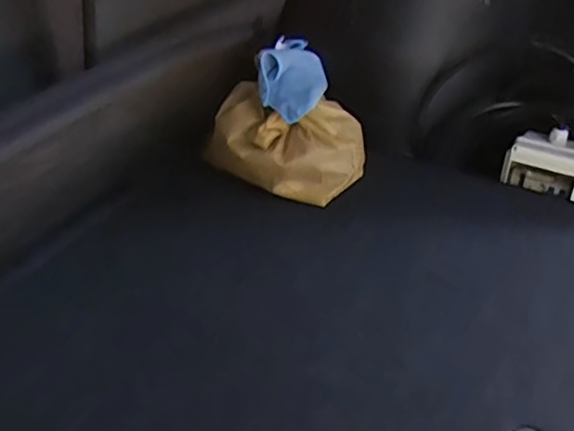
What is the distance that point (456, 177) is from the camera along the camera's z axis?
1.011 meters

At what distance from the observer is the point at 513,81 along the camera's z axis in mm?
929

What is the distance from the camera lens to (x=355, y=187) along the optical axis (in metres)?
1.001

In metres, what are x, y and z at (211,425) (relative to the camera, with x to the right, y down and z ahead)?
(-0.083, 0.230, 0.652)

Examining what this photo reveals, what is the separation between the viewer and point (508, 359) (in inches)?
27.39

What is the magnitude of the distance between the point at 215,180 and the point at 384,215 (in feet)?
0.939

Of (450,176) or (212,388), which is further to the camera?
(450,176)

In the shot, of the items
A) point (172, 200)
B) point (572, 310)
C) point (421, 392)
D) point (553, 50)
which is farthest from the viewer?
point (172, 200)

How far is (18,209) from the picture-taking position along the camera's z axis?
2.657ft

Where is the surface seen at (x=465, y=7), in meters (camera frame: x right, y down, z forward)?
(0.279, -0.324, 0.932)

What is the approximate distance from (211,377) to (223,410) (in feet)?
0.172

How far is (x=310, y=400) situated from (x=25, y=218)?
467 mm

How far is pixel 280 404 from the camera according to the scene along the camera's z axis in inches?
26.44

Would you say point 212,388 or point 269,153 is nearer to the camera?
point 212,388

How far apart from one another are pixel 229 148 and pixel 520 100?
467 millimetres

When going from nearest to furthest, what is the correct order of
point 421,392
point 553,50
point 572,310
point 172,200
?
point 421,392, point 572,310, point 553,50, point 172,200

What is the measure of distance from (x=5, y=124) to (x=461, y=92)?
69.3 cm

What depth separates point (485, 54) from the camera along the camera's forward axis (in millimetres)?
938

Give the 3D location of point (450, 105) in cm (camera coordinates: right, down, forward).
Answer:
(27.5, -18.5, 100.5)

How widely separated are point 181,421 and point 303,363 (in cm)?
15.4

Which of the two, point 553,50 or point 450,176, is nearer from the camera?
point 553,50

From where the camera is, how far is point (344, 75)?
1.045m

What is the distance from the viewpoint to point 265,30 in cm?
101.9
